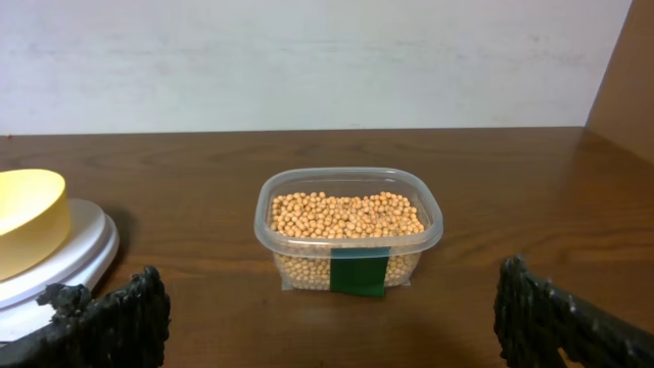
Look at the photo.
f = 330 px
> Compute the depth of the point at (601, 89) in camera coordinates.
0.613 m
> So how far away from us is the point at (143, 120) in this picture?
0.591 m
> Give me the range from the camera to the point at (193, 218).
0.393 m
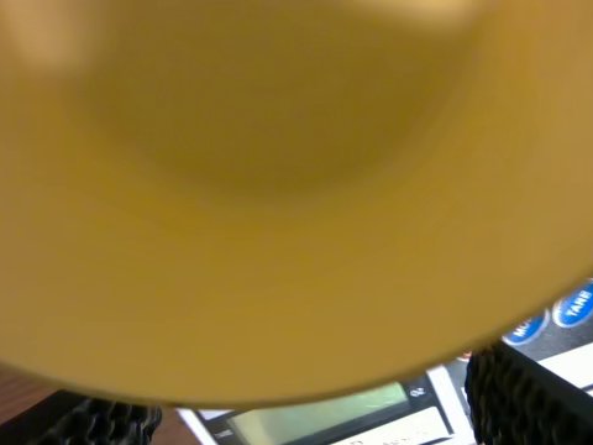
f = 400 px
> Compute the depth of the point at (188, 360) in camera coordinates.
0.050 m
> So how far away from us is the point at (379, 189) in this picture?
0.072 m
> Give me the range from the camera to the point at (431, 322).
0.045 m
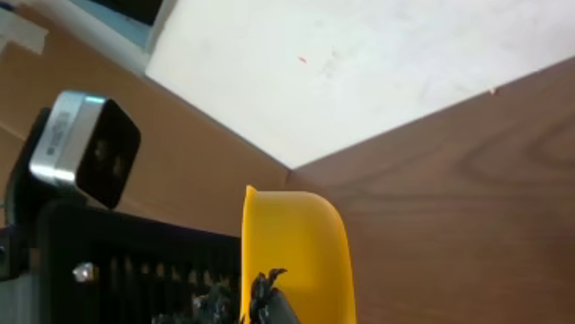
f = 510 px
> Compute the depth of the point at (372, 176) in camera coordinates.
0.718 m
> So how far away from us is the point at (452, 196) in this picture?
0.540 m
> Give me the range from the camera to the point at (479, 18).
0.512 m
